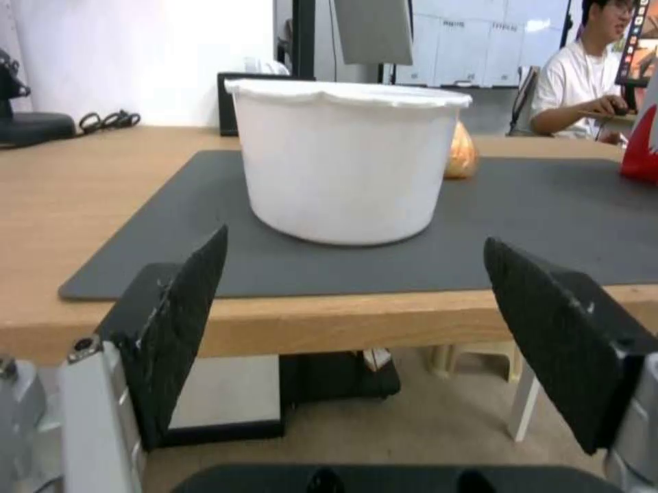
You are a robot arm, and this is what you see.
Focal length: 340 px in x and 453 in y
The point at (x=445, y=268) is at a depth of 0.28 metres.
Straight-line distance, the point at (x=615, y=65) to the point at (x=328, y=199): 2.46 metres.
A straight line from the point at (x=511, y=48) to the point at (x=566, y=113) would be 1.43 metres long.
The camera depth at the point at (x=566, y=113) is 1.72 metres.
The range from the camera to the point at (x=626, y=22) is 1.77 metres.
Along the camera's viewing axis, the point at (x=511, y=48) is 2.87 metres out.
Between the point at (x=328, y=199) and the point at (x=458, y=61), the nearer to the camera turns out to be the point at (x=328, y=199).
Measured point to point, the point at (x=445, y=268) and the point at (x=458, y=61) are 3.01 metres apart.
